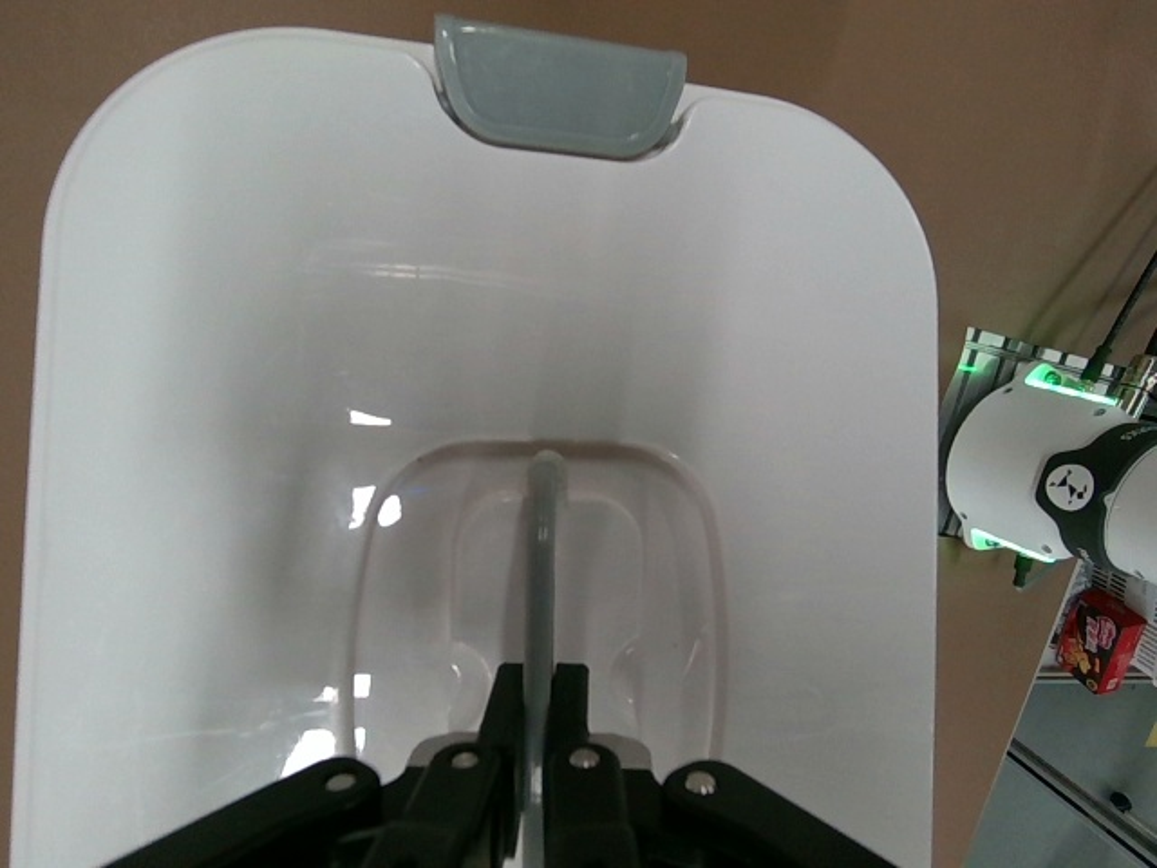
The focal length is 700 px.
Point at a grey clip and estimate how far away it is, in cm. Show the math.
Pixel: (525, 89)
Edges: (440, 75), (674, 112)
Size in pixels = √((674 − 440)² + (112 − 75)²) = 237 px
Real size ≈ 5.5 cm
Distance = focal length × real size ÷ size in pixels = 700 × 5.5 ÷ 237 = 16.2 cm
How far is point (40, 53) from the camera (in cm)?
35.5
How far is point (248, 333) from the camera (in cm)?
16.6
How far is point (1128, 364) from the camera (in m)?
0.702
